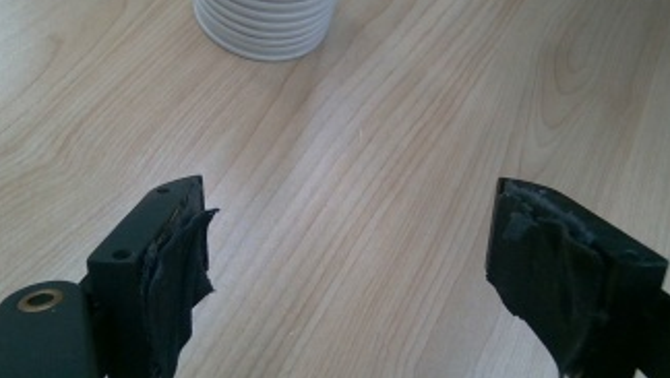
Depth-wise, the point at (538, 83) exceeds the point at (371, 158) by 5.0 centimeters.
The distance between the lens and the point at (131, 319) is 6.6 centimeters.
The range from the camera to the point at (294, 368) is 16.3 centimeters.
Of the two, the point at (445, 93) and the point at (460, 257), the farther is the point at (445, 93).
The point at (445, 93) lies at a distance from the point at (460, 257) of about 9.1 centimeters.
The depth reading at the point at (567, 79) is 27.0 centimeters.
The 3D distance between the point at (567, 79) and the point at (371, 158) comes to 14.0 centimeters.
